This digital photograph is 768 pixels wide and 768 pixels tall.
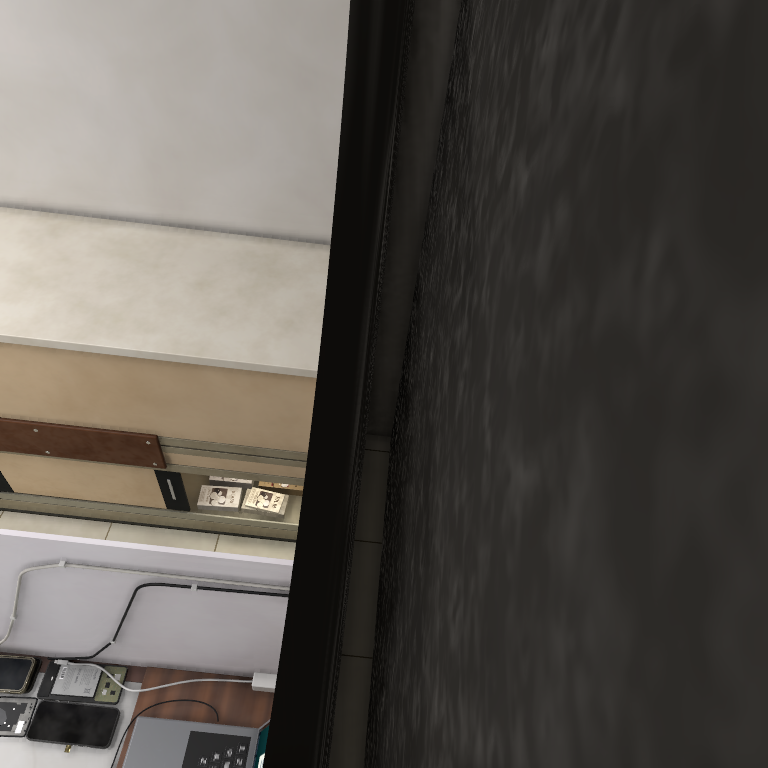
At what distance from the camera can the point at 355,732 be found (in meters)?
1.90

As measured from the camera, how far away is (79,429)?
1847 millimetres

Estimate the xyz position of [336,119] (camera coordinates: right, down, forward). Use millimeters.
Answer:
(-121, -673, 1623)

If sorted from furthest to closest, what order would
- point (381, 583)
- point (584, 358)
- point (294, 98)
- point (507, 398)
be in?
point (381, 583)
point (294, 98)
point (507, 398)
point (584, 358)

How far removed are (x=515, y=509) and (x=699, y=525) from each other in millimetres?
221

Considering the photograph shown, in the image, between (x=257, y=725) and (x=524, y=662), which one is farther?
(x=257, y=725)

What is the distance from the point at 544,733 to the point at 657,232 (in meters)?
0.23

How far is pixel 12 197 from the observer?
187.3 centimetres

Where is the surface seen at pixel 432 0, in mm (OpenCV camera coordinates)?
(107, -844, 1404)

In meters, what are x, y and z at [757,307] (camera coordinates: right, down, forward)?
(0.098, -0.020, 0.168)

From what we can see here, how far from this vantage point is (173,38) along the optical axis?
4.935ft

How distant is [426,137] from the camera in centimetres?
164.2

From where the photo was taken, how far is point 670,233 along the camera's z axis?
22.5cm

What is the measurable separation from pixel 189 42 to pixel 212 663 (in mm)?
1373

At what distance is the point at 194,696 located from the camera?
47.17 inches

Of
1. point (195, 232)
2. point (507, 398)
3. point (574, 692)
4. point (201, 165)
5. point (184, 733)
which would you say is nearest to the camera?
point (574, 692)

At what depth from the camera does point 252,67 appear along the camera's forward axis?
1.54 m

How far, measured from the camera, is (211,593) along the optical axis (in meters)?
0.94

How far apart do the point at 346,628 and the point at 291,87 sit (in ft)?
5.32

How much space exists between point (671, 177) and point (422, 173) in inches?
61.78

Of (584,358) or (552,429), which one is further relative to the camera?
(552,429)

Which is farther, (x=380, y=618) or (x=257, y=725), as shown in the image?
(x=380, y=618)

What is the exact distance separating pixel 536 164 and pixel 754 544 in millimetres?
356
